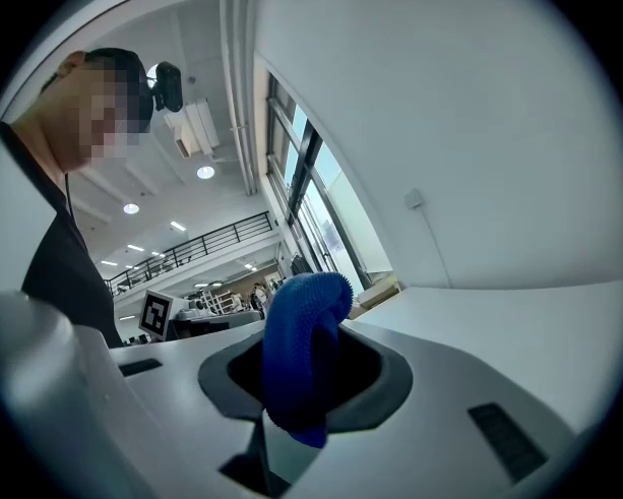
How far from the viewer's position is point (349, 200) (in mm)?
1778

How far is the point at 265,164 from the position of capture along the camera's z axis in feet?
13.81

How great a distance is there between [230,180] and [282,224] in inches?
95.67

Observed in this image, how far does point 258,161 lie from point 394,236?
443.2 centimetres

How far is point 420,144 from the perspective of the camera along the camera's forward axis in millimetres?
541

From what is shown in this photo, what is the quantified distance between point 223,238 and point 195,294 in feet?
7.33

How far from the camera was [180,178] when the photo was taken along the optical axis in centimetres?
362.0

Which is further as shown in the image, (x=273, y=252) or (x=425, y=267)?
(x=273, y=252)

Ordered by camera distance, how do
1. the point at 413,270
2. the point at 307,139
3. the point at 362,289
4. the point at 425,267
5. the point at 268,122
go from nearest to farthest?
the point at 425,267 → the point at 413,270 → the point at 307,139 → the point at 362,289 → the point at 268,122

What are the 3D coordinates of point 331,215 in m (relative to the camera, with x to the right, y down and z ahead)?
(0.282, -0.464, 2.081)

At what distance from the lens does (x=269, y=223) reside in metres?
4.92

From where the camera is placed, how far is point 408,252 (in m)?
0.87

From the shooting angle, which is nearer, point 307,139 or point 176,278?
point 307,139

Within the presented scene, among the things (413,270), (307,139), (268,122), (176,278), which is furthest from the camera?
(176,278)

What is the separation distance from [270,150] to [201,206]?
286.9 cm

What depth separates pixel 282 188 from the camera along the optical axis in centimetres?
386.5

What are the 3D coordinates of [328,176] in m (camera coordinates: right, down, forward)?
(0.237, -0.992, 1.949)

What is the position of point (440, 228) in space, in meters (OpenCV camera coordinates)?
(0.639, -0.101, 0.628)

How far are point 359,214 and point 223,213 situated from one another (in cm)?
459.6

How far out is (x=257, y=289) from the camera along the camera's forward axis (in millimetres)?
4801

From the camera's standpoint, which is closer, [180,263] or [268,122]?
[268,122]

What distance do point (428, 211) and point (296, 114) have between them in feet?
8.44

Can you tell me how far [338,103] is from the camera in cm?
81.2
